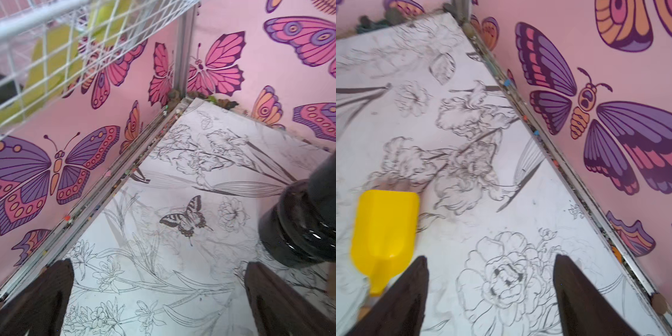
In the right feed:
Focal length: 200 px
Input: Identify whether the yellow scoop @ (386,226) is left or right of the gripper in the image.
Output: My answer: left.
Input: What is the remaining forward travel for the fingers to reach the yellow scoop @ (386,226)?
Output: Approx. 110 millimeters.
